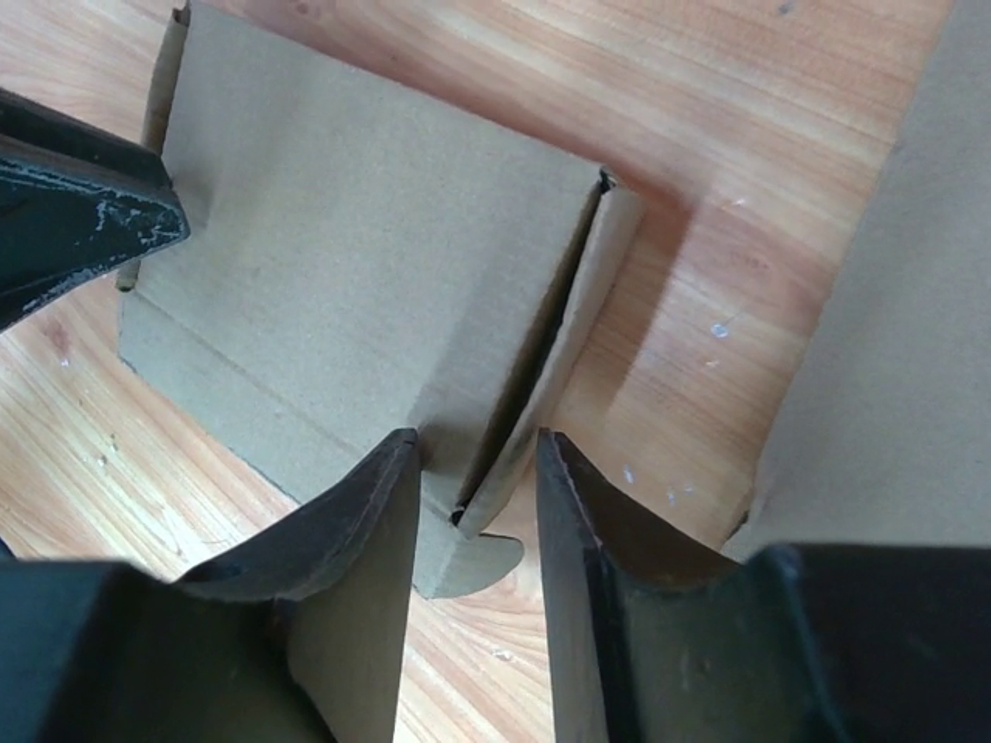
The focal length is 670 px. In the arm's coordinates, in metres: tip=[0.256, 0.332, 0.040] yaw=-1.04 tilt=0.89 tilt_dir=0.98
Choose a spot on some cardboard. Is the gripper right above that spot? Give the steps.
Cardboard: at (370, 302)
Spot straight below the gripper: (449, 448)
Error right in the image ≈ -0.019 m
Error up in the image ≈ 0.032 m
Image right, in the arm's axes = (cos(yaw), sin(yaw)) = (cos(-1.04), sin(-1.04)) = (0.506, -0.862)
Image up, in the arm's axes = (-sin(yaw), cos(yaw)) = (0.862, 0.506)
Move = error right * image right + error up * image up = -0.019 * (0.506, -0.862) + 0.032 * (0.862, 0.506) = (0.018, 0.033) m
New position = tip + move = (0.256, 0.332) + (0.018, 0.033) = (0.274, 0.365) m
Length of the move = sqrt(0.018^2 + 0.033^2) = 0.038 m
Lined up (within 0.02 m)? 0.038 >= 0.02, so no
